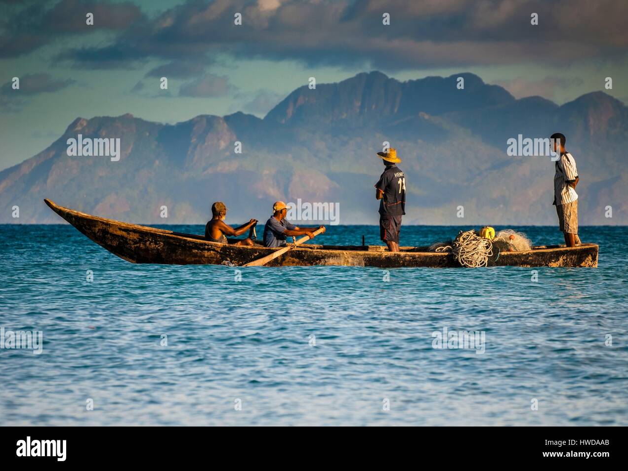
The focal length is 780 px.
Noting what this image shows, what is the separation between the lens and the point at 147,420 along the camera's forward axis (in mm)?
7673

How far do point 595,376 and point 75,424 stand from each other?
19.7ft

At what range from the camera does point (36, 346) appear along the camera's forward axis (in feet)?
36.2

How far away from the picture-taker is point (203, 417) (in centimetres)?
780

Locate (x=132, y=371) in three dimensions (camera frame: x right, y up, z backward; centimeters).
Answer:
(-223, -167, -960)

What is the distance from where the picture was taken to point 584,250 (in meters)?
20.4

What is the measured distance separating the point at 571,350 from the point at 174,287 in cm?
960

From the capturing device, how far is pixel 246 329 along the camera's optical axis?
40.6 ft

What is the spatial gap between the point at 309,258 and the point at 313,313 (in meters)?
5.73

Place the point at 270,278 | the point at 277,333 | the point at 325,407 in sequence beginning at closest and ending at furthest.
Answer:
the point at 325,407
the point at 277,333
the point at 270,278

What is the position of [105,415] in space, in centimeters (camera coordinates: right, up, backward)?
(-208, -180, -781)

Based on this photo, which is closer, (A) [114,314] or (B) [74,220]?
(A) [114,314]

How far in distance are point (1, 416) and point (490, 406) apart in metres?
4.99

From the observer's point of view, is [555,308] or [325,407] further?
[555,308]

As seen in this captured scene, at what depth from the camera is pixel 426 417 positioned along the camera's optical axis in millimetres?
7826

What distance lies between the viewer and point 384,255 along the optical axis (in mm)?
19565

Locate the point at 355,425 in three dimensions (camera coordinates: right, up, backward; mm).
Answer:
(409, -1848, -7610)

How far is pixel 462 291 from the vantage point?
17.4 m

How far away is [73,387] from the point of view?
881cm

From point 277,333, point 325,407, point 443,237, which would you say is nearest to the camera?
point 325,407

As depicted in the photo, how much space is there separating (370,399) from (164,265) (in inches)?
534

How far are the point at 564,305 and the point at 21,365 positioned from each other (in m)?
10.1
